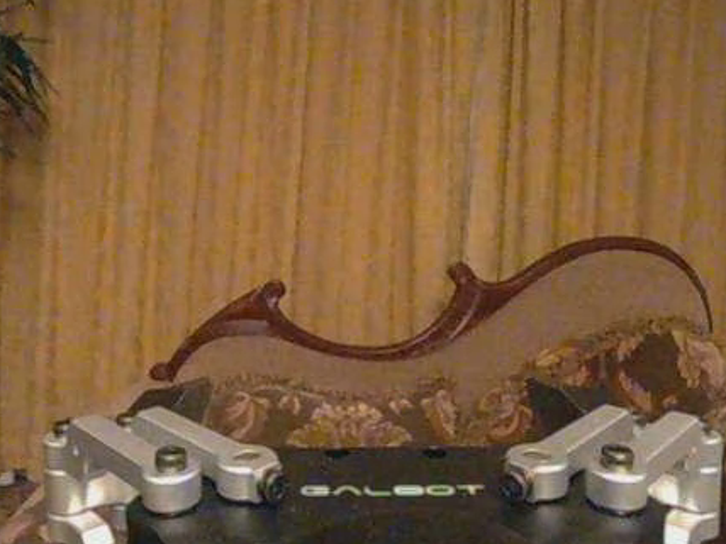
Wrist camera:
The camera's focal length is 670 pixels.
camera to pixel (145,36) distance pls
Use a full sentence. The camera sees pixel (145,36) at a depth of 233.9 cm.
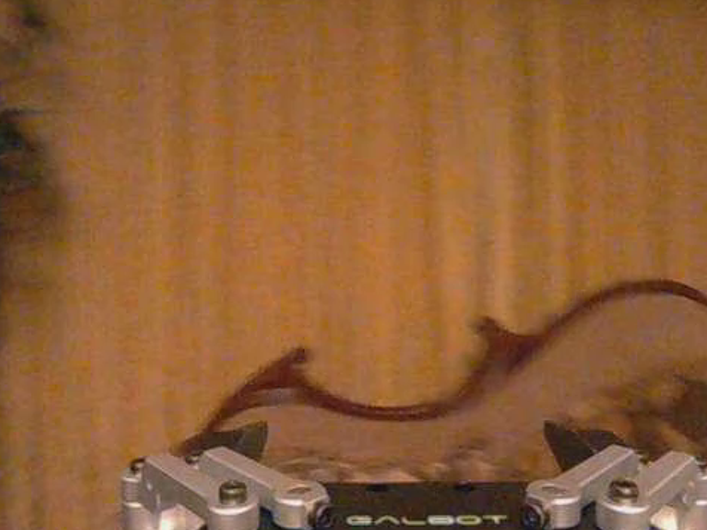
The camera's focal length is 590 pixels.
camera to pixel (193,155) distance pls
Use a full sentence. The camera sees pixel (193,155) at a depth of 183.9 cm.
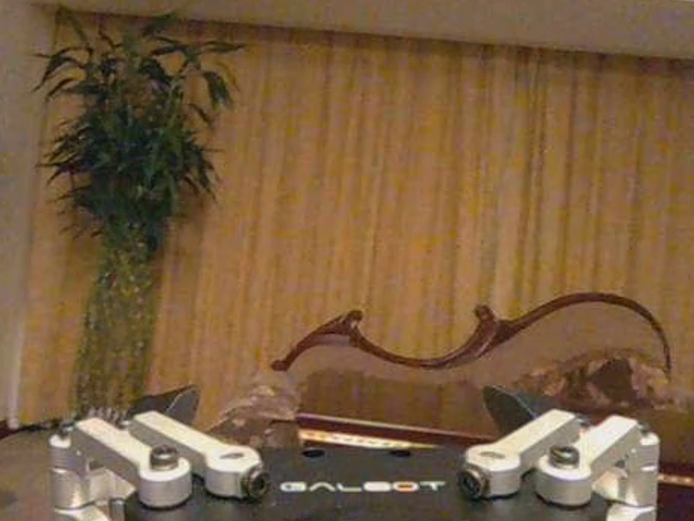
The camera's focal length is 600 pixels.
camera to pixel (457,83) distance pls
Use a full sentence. The camera sees pixel (457,83) at a depth of 323.1 cm.
